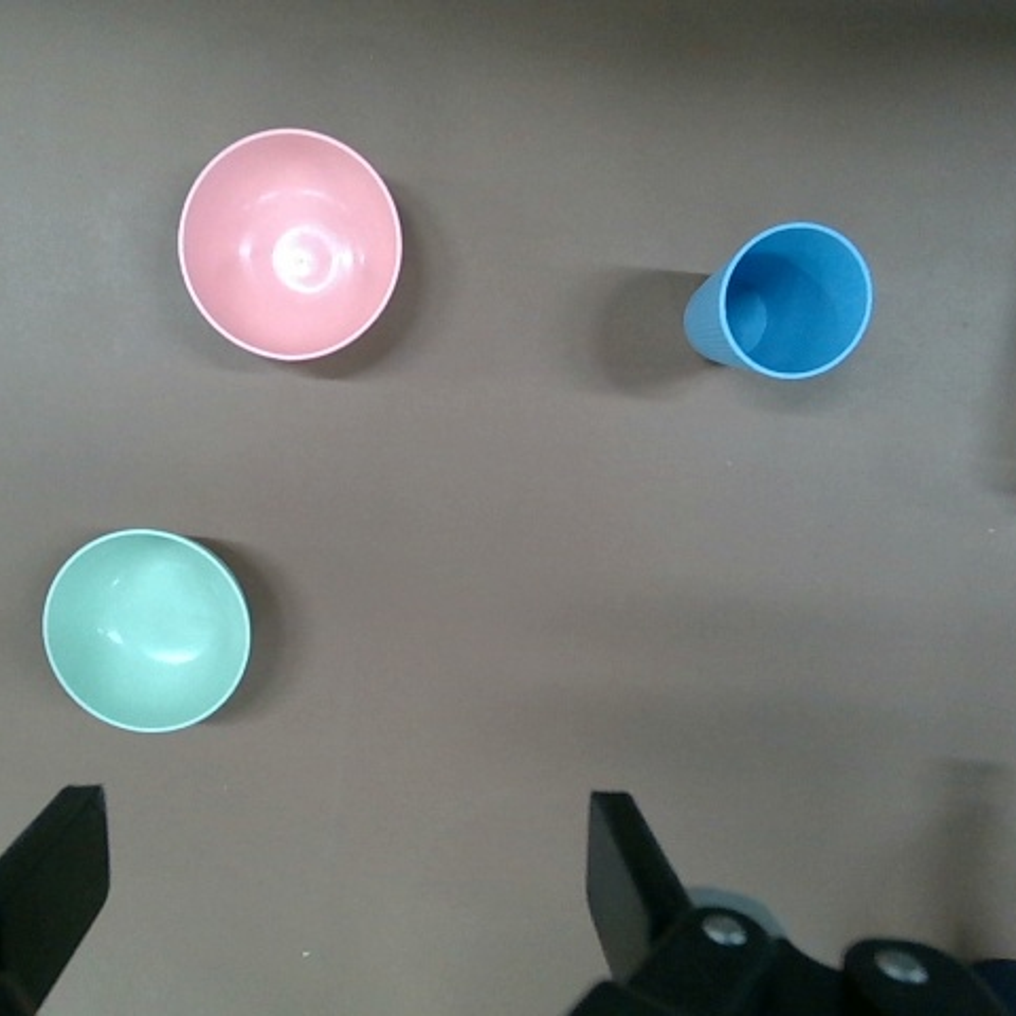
1. Set the gripper width for the green bowl at (147, 640): how wide is it?
~0.133 meters
2. Does the pink bowl at (288, 227) stretch wider than 0.23 meters? Answer yes or no.
no
